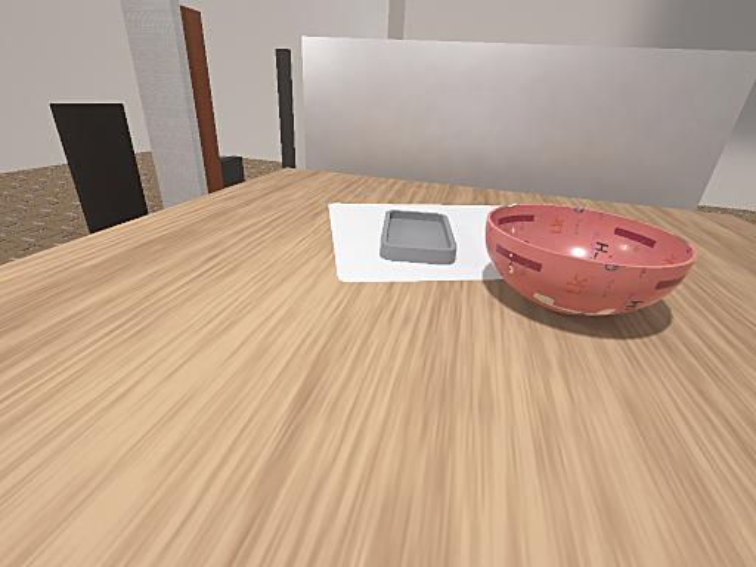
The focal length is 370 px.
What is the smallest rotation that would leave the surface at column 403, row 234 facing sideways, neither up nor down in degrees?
90
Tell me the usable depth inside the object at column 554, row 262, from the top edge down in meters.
0.065
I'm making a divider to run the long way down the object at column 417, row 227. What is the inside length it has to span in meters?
0.134
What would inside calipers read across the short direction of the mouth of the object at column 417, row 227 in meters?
0.074
